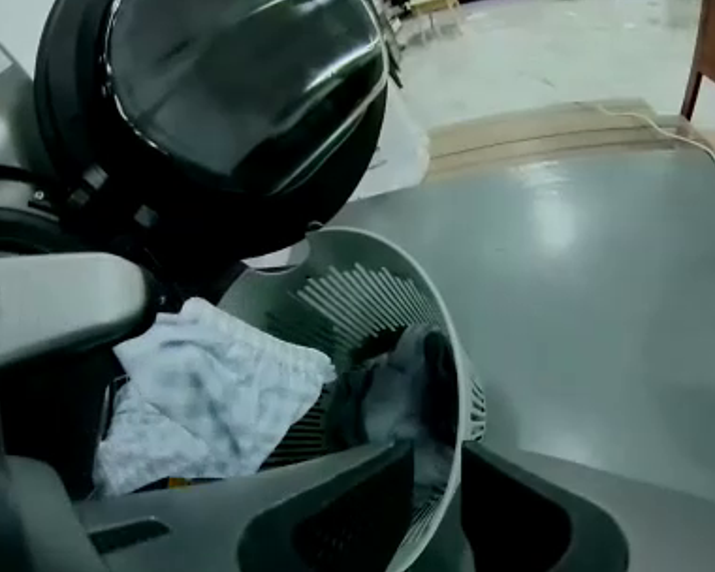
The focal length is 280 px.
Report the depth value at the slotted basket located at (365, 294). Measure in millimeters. 409mm
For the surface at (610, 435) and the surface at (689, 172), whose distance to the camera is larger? The surface at (689, 172)
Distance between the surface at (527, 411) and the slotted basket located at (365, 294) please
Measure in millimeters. 290mm
